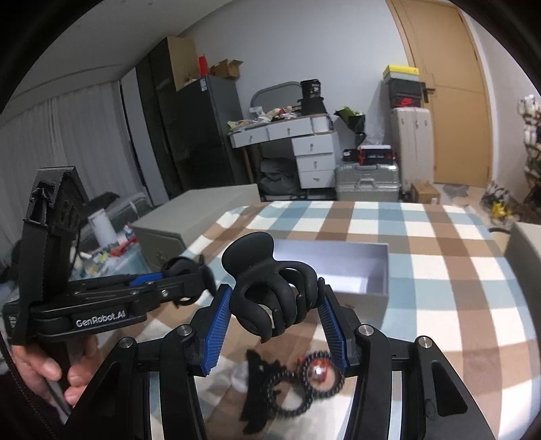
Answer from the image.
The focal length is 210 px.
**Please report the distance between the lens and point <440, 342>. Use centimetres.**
around 16.0 cm

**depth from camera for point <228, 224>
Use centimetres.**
around 57.0 cm

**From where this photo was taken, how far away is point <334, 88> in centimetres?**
around 157.3 cm

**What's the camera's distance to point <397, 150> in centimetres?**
around 135.3 cm

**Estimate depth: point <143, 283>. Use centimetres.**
around 12.6 cm

